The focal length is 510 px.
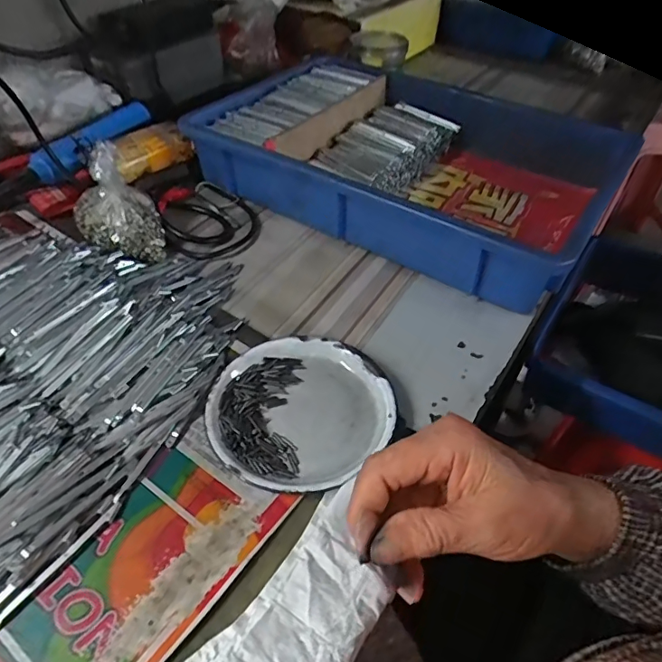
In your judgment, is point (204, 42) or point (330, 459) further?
point (204, 42)

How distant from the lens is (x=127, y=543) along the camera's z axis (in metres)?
0.31

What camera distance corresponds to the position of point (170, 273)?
0.48 m

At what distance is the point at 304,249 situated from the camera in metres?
0.53

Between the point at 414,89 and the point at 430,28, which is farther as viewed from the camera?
the point at 430,28

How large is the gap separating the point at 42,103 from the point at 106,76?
0.14 m

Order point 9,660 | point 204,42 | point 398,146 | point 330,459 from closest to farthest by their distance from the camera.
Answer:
point 9,660 → point 330,459 → point 398,146 → point 204,42

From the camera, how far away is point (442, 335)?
45.0 centimetres

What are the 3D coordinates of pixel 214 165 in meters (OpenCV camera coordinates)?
(-0.132, -0.188, 0.577)

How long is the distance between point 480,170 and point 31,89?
516 millimetres

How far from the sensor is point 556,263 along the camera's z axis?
400mm

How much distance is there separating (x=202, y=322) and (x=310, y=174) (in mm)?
182

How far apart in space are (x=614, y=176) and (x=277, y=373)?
0.46 meters

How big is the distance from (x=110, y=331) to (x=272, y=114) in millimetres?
348

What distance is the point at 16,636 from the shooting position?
0.28m

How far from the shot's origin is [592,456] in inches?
24.62

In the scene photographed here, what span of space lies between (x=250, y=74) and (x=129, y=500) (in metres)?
0.60

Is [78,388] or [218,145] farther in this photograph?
[218,145]

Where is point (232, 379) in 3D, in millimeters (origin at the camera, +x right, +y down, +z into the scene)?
(-76, 37, 390)

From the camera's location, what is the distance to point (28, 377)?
356 mm

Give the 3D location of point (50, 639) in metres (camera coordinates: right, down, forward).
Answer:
(-0.151, 0.167, 0.273)

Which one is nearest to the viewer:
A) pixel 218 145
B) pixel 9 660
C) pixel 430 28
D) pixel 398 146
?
pixel 9 660

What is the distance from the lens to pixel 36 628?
27.7 centimetres
